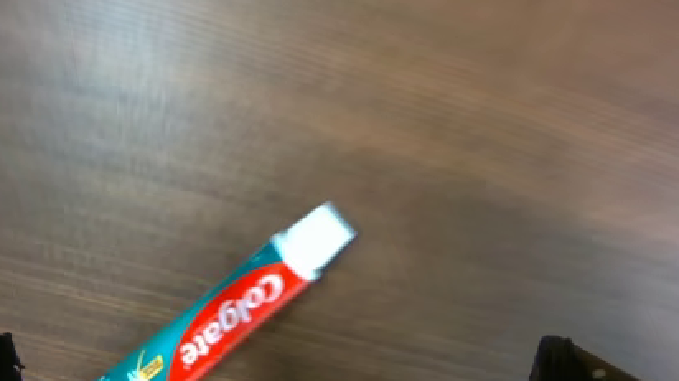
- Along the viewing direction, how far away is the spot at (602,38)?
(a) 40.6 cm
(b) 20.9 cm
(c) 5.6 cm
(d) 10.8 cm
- (b)
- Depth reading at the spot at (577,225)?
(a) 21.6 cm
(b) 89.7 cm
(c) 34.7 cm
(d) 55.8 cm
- (a)
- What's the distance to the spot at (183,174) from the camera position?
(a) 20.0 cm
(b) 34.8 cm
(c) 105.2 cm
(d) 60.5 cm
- (a)
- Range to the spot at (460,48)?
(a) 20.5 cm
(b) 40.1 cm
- (a)
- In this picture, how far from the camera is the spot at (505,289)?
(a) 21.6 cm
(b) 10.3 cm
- (a)
